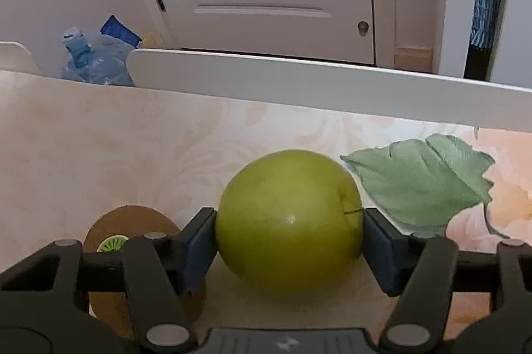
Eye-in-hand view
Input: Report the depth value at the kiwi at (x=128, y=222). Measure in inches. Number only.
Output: 6.1
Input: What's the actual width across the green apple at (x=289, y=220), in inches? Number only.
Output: 1.8
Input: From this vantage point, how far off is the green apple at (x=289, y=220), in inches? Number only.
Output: 4.4
